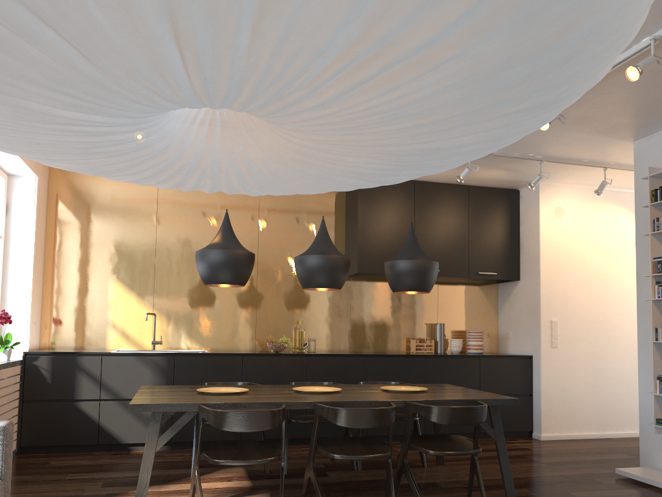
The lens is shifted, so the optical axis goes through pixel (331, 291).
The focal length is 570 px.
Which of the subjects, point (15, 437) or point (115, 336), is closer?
point (15, 437)

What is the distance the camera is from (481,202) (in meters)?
6.48

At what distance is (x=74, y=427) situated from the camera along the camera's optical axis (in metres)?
5.04

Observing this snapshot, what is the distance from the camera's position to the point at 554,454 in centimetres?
534

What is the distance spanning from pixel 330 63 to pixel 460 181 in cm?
477

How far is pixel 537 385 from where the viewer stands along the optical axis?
6158 mm

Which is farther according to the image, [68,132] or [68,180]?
[68,180]

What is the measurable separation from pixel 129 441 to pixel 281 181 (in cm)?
449

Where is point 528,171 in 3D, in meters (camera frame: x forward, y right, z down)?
(5.88, 2.03, -1.24)

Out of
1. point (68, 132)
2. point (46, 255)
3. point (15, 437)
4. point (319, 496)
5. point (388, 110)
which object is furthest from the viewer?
point (46, 255)

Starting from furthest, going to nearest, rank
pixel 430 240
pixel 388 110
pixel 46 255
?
pixel 430 240
pixel 46 255
pixel 388 110

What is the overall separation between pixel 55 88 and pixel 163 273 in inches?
210

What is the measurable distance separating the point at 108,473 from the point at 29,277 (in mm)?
2042

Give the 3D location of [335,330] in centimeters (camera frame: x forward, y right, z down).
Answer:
(643, 5, 44)

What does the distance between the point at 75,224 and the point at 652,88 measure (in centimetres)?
519

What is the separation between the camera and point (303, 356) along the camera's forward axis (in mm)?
5626

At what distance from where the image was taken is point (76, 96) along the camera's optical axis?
2.78 ft

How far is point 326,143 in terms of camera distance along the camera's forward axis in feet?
3.45

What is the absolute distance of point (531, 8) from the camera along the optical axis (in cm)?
70

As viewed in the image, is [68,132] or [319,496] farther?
[319,496]

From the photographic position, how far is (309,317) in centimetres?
636

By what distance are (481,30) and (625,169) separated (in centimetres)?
568

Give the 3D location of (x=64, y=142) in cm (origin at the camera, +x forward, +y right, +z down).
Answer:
(107, -50, -28)
